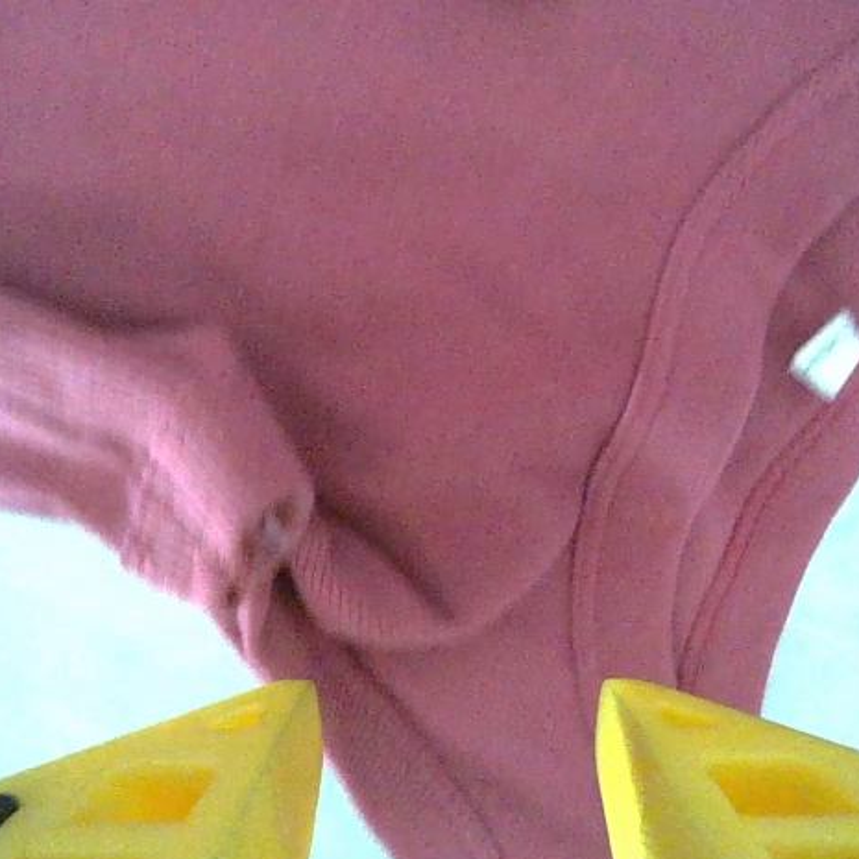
Prompt: What is the distance between the camera and the red fabric, in m? Round it. Return JSON.
Response: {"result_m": 0.13}

Prompt: The small white label — depth, in m? Round it. Return JSON.
Response: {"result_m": 0.13}

